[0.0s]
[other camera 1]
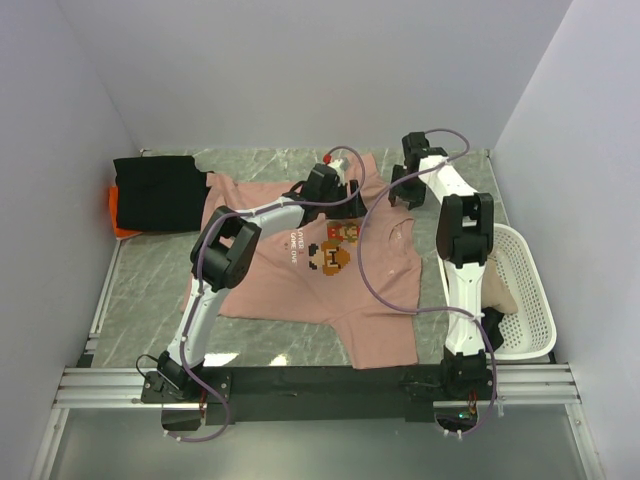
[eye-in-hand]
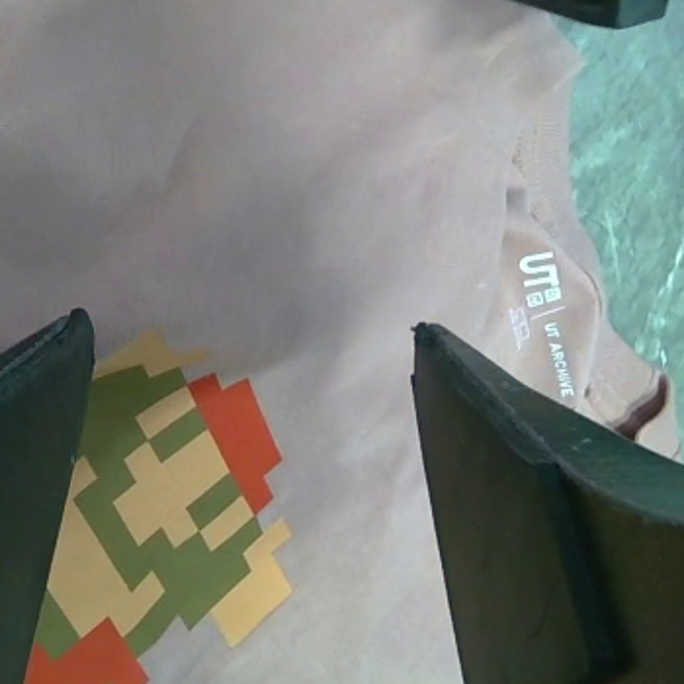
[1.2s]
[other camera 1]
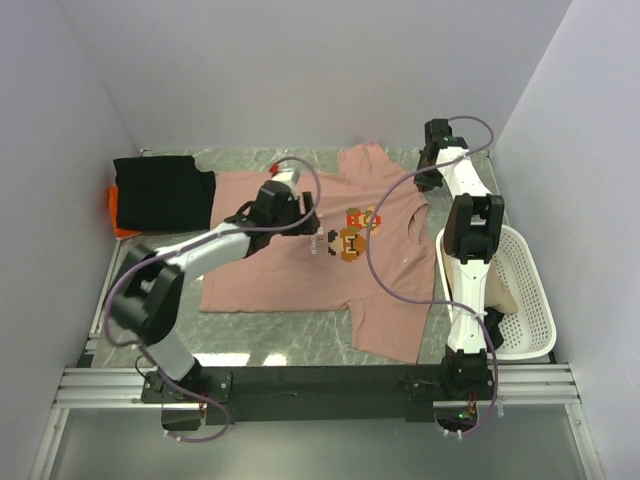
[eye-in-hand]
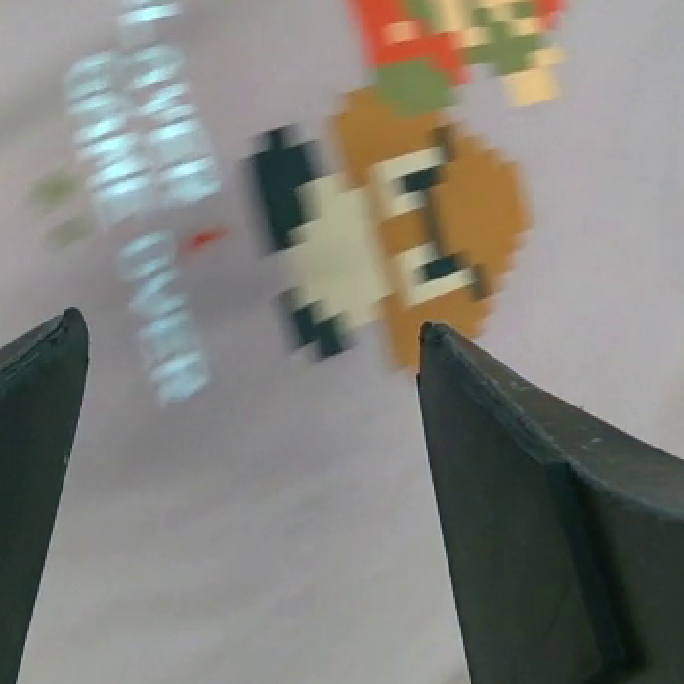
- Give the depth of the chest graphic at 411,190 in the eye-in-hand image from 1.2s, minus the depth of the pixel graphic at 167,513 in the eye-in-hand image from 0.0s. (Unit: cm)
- 10.5 centimetres
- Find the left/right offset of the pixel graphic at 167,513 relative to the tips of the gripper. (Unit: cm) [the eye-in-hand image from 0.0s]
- left 2.1 centimetres
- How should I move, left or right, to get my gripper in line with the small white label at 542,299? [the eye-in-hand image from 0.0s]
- right
